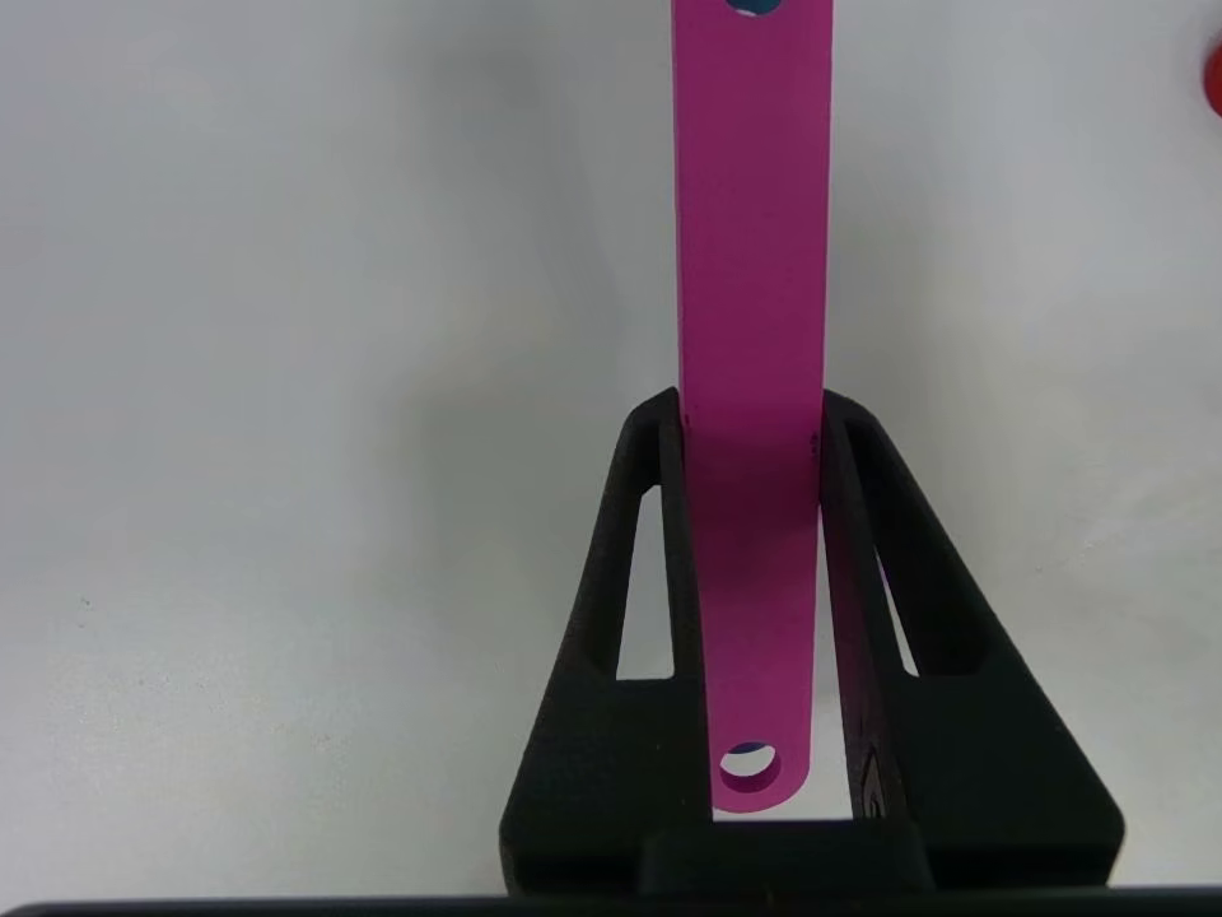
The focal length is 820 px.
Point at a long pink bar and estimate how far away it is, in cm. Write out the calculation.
Position in the image: (752, 255)
Opposite edges: (680, 406), (821, 406)
Size in pixels = 821 - 680 = 141 px
Actual size ~ 2.0 cm
Depth = focal length * actual size / size in pixels = 820 * 2.0 / 141 = 11.6 cm
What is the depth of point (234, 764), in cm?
15.5
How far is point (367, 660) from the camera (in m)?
0.156
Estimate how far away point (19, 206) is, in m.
0.152
